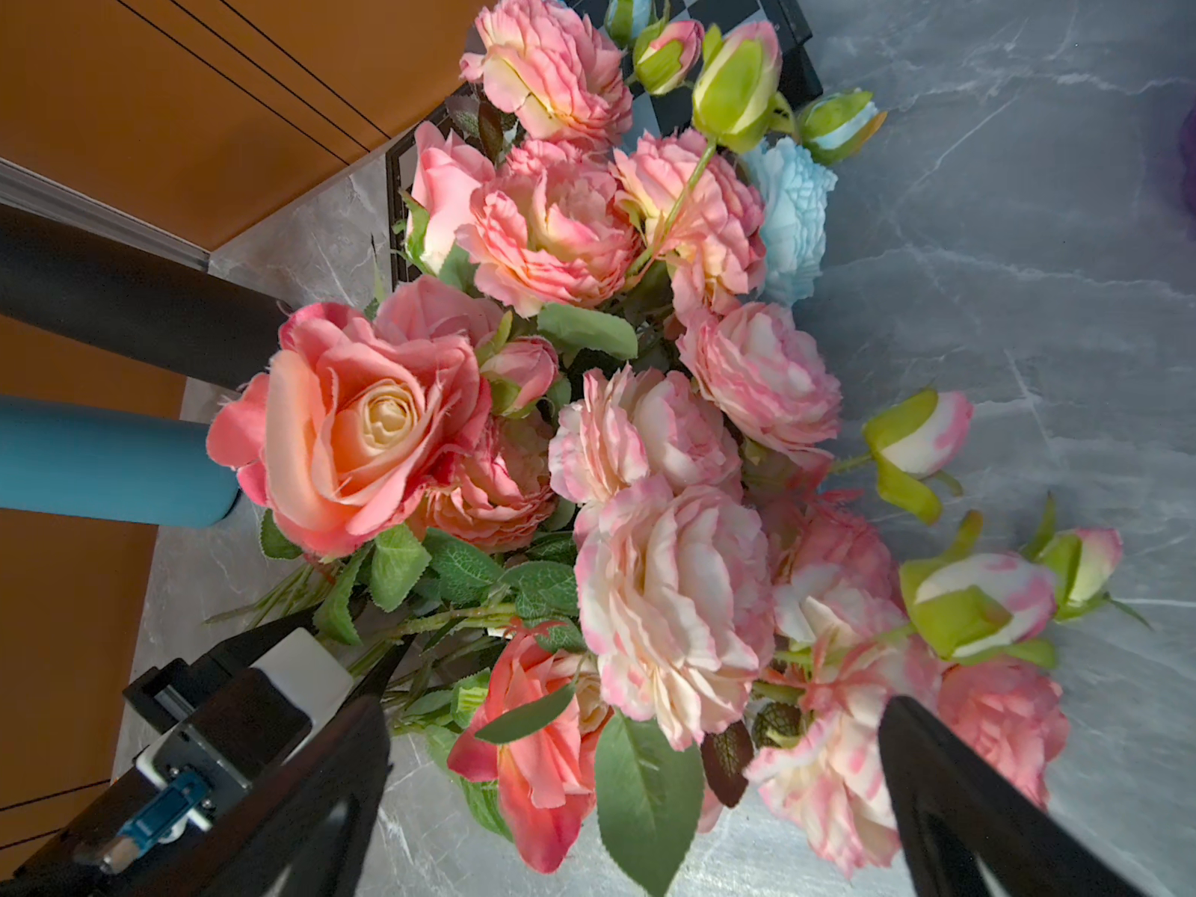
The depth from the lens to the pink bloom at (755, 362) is 17.3 cm.
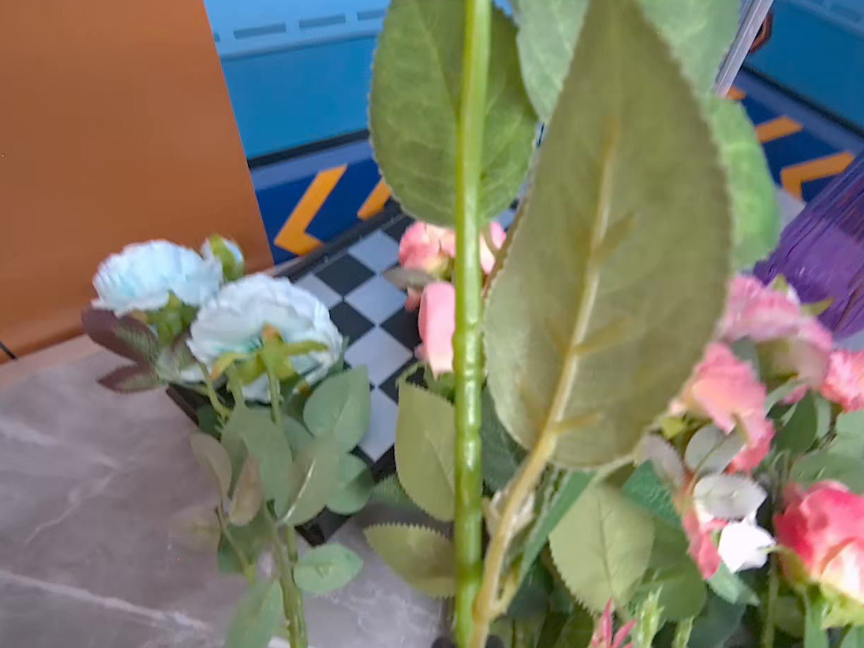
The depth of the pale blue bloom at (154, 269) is 24.8 cm.
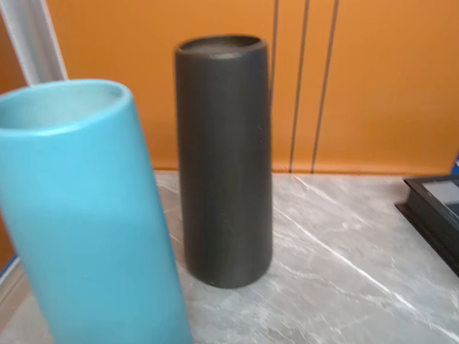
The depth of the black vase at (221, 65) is 20.8 cm.
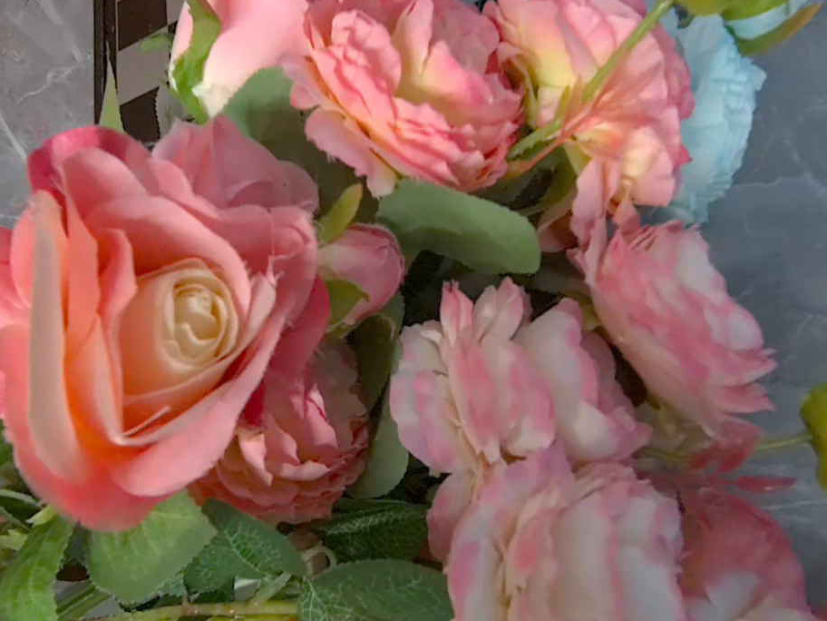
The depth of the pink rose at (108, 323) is 10.9 cm.
